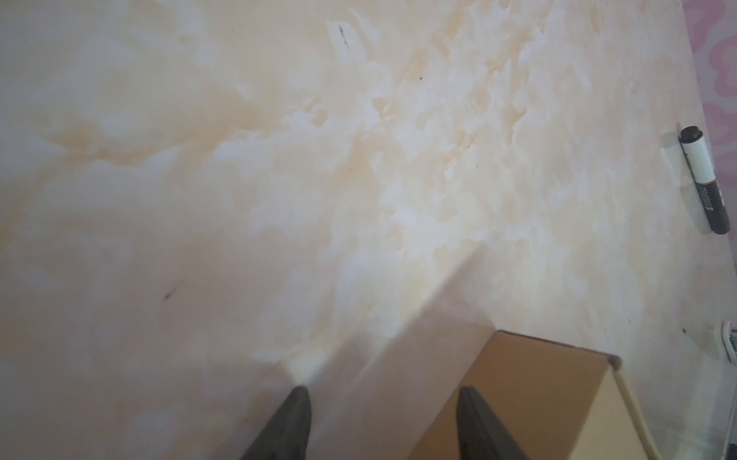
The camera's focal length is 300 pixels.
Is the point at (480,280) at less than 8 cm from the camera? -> No.
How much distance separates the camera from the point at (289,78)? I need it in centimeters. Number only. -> 10.4
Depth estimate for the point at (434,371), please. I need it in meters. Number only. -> 0.128
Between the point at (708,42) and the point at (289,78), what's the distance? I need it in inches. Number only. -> 22.1
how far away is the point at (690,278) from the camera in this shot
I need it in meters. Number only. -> 0.298
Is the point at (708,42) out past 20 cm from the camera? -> Yes.
